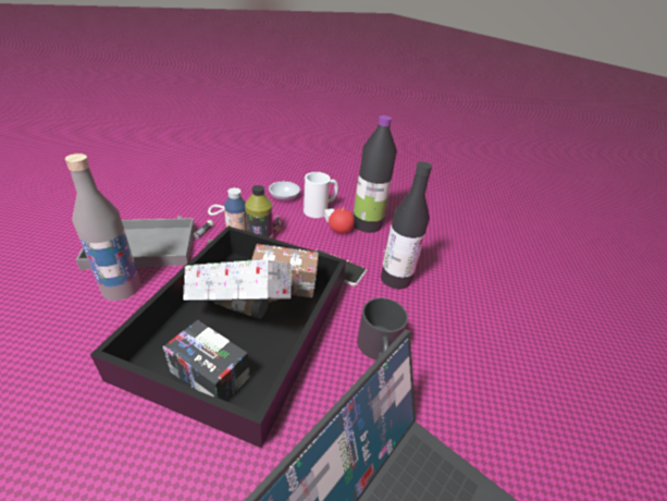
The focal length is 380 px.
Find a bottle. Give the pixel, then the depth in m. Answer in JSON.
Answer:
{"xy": [259, 212], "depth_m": 0.908}

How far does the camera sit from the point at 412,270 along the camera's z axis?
865 millimetres

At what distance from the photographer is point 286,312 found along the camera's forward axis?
0.798 metres

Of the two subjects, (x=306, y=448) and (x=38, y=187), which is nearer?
(x=306, y=448)

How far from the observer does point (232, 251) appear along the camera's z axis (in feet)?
3.053

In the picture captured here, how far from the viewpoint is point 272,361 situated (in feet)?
2.298

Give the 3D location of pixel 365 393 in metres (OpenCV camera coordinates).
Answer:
(0.040, 0.181, 0.477)

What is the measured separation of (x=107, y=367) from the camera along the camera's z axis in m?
0.604

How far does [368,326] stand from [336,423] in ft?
0.854

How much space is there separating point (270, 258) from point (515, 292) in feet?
1.960

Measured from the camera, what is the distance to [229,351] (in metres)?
0.625

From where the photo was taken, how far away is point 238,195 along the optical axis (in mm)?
933

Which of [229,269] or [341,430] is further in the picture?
[229,269]

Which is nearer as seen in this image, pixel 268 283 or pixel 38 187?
pixel 268 283

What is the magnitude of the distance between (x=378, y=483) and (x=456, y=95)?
7.569 ft

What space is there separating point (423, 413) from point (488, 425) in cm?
10.9

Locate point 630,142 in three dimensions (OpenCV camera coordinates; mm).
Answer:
(1512, -551, 1900)

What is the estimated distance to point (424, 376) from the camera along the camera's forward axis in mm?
707
